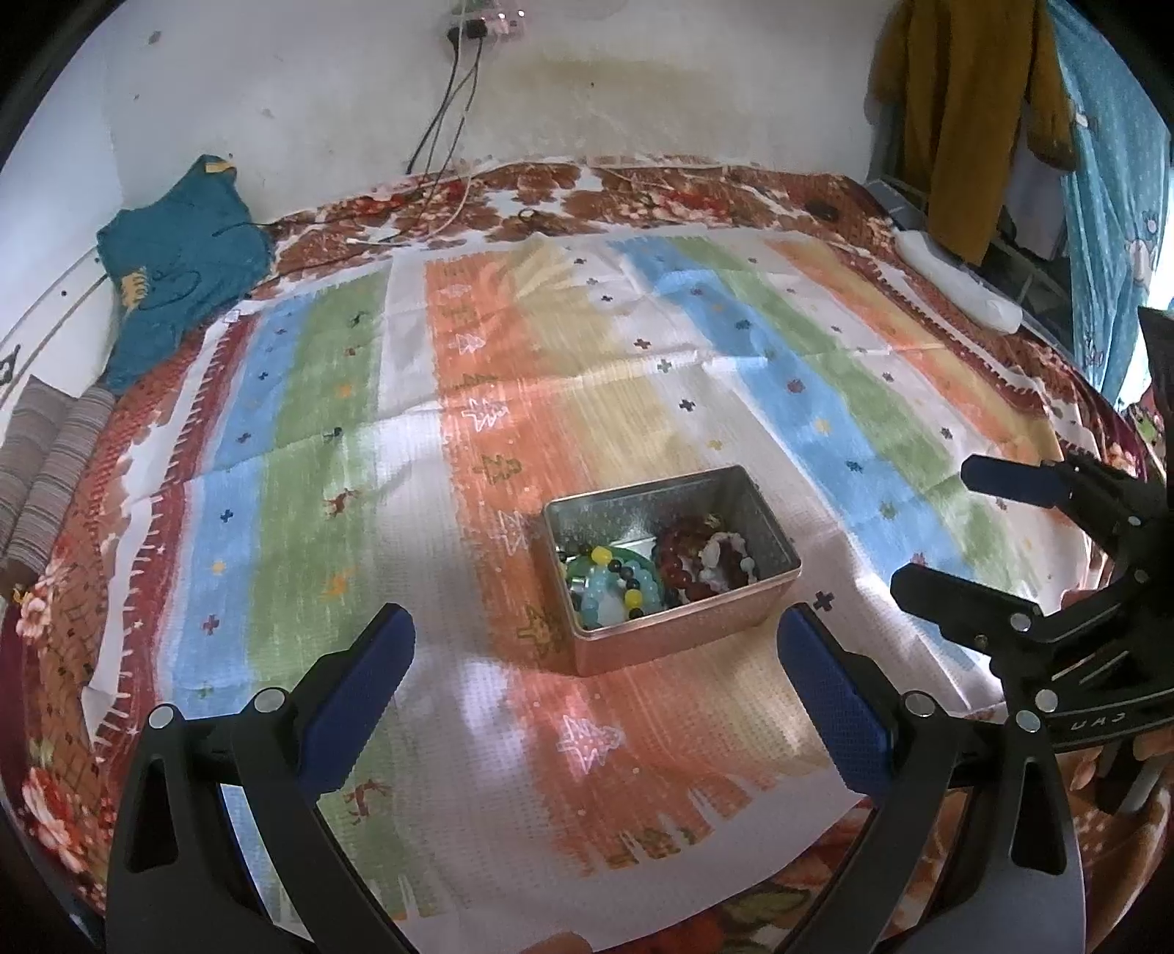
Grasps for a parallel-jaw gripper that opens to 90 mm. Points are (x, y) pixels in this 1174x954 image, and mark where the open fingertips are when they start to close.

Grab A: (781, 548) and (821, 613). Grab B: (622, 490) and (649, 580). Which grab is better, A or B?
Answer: B

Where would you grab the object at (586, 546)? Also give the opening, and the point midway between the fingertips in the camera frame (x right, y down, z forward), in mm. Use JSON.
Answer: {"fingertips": [[664, 591], [736, 652]], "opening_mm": 59, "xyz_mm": [63, 83, 258]}

